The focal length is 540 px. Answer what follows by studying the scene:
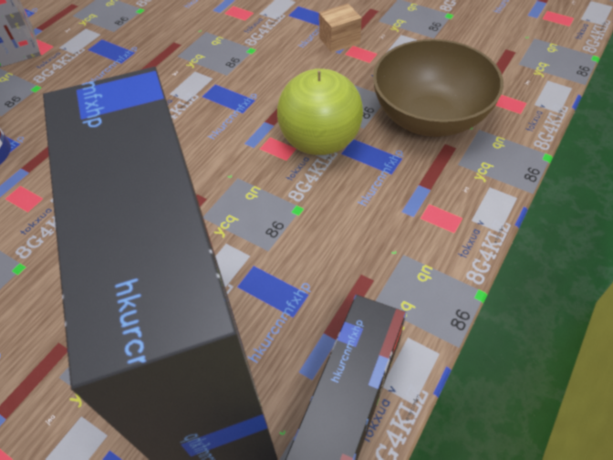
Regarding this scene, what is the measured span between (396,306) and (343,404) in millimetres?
116

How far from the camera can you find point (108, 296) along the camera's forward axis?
209mm

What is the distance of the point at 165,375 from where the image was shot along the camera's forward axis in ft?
0.67

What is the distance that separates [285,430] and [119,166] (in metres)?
0.23

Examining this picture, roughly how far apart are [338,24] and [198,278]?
0.48 metres

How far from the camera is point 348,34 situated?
627 millimetres

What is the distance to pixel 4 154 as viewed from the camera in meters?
0.55

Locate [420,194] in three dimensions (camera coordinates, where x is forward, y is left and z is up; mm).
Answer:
(505, -106, 33)

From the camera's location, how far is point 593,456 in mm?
737

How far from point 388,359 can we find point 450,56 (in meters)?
0.36

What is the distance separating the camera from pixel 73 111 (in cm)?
27.3

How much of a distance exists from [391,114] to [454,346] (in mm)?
228

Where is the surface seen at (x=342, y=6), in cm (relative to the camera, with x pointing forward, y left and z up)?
(63.2, -4.2, 26.1)

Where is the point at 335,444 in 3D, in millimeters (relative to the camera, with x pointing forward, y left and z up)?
(331, -18, -131)

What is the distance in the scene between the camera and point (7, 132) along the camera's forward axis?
0.58 m

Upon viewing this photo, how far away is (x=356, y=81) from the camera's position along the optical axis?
0.60 metres

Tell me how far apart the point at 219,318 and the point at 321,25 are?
514 mm

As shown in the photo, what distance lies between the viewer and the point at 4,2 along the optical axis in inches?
23.39
